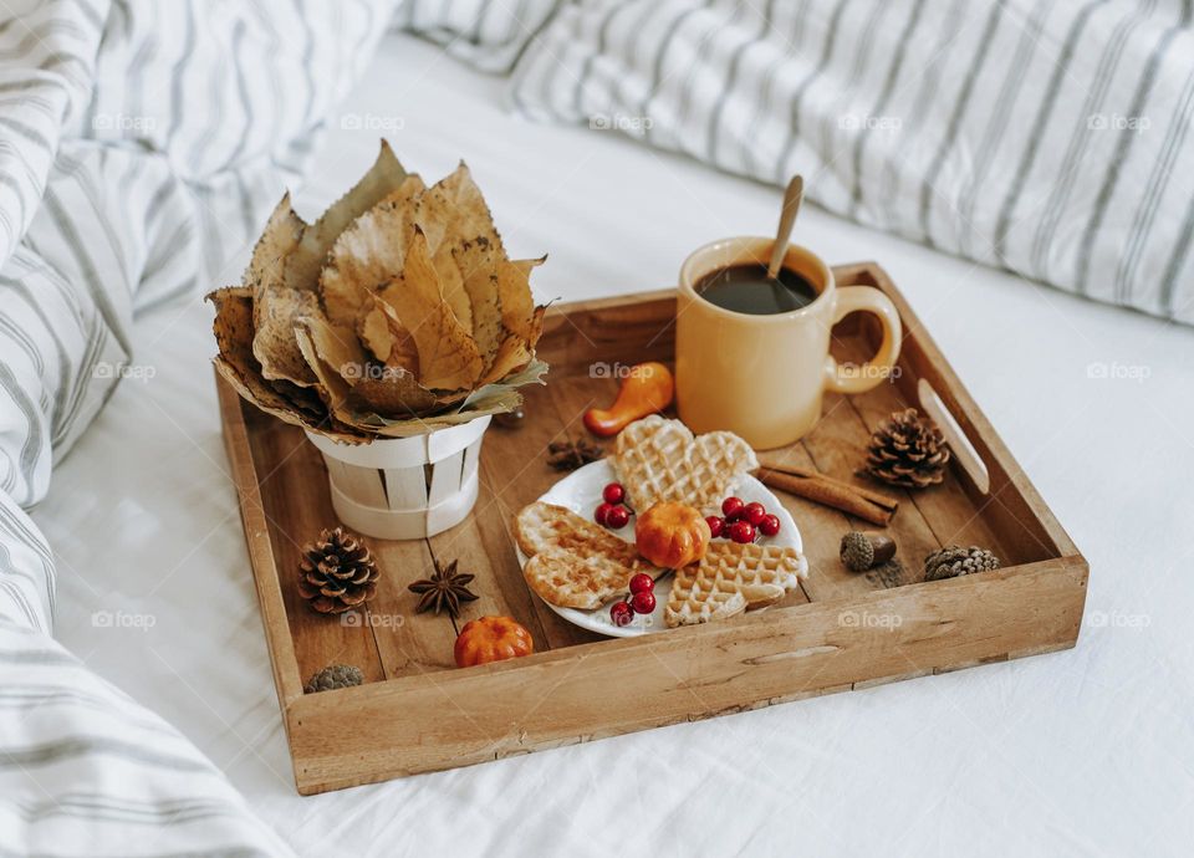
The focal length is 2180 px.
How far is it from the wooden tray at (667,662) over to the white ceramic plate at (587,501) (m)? 0.150m
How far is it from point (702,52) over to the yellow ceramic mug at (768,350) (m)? 0.308m
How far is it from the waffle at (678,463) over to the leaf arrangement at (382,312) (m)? 0.170m
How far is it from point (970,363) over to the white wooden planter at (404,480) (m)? 0.355m
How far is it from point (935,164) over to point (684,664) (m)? 0.449m
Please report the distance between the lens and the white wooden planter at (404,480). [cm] 107.3cm
